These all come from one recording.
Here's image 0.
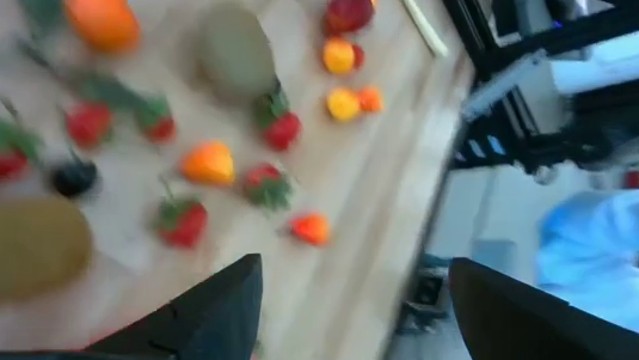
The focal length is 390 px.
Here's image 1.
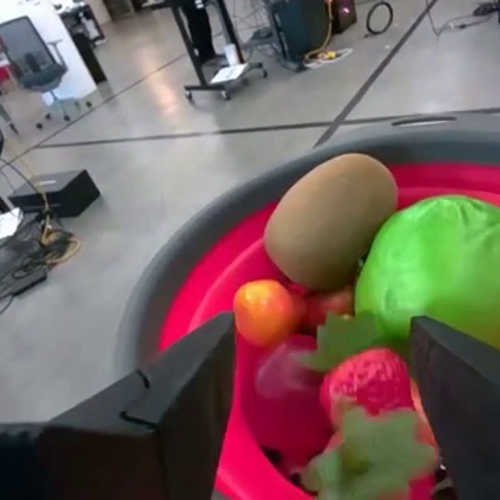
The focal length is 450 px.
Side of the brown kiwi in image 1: right.
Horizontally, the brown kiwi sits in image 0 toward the left.
